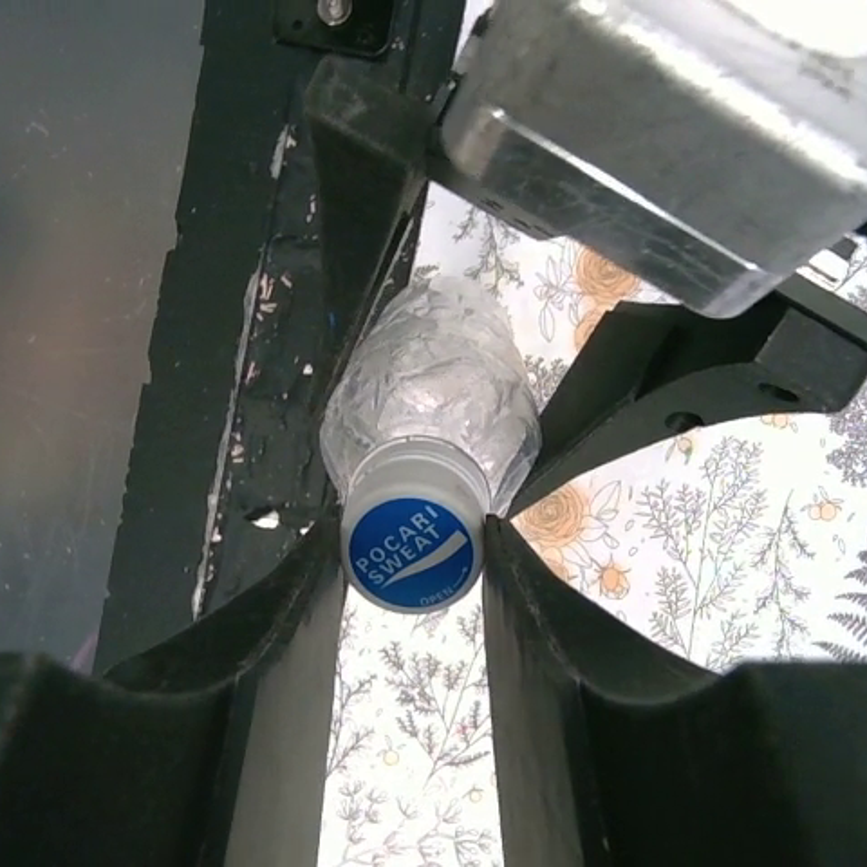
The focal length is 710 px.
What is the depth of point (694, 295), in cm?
7.9
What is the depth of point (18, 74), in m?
0.421
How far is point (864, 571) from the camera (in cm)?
41.6
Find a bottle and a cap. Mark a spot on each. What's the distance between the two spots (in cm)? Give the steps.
Bottle: at (430, 434), depth ≈ 16.8 cm
Cap: at (418, 492), depth ≈ 13.7 cm
Difference across the image ≈ 1.2 cm
Depth difference = 16.8 - 13.7 = 3.1 cm
Distance = √(difference across the image² + depth difference²) = √(1.2² + 3.1²) = 3.3 cm
